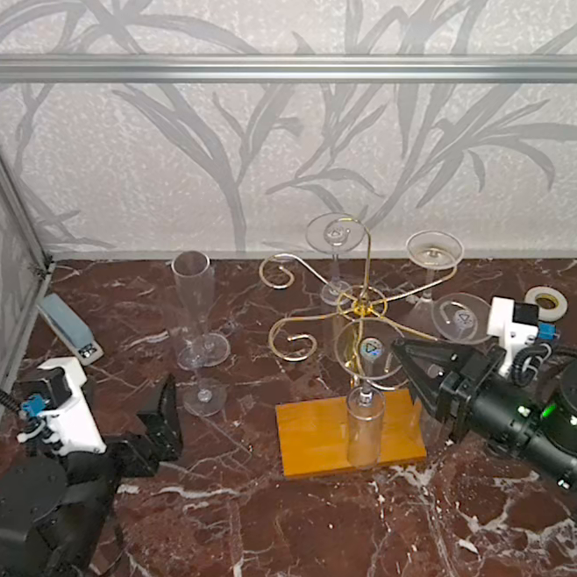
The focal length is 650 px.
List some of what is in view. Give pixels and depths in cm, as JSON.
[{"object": "clear wine glass", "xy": [336, 235], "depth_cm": 78.8}]
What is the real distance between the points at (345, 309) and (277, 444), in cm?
32.1
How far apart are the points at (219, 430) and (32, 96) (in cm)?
60.3
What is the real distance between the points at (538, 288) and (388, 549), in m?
0.568
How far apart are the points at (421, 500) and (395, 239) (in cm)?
52.5
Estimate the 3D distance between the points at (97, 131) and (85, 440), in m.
0.658
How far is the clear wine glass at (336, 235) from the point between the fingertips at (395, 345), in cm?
20.0
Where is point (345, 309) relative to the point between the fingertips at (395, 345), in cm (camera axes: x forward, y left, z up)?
9.4, 4.6, 3.5
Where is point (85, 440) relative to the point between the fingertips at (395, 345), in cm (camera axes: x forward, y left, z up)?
-6.1, 28.7, -8.3
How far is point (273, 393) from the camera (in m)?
1.046
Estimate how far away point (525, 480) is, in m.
0.952
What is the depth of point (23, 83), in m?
1.003
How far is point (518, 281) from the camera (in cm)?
120.7
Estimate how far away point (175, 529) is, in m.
0.904
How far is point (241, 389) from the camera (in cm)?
105.3
